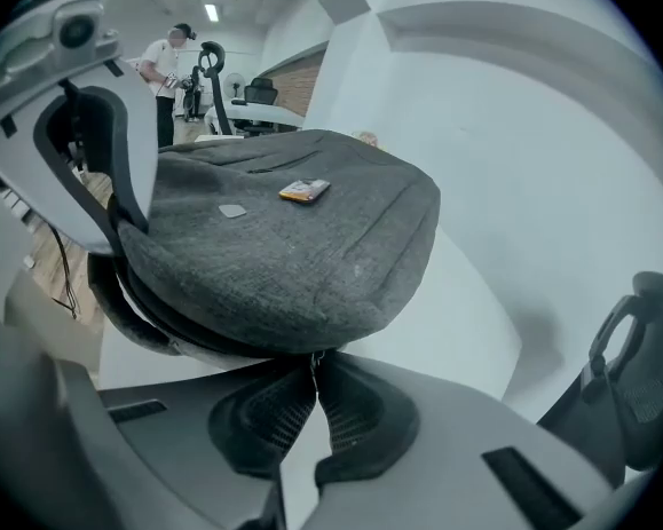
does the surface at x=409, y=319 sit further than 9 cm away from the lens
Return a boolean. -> True
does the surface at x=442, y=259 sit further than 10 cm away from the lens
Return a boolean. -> True
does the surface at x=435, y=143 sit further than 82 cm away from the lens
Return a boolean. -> False
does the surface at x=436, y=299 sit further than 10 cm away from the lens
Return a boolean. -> True
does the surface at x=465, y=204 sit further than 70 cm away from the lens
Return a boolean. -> False
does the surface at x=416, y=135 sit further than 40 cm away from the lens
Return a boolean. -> True
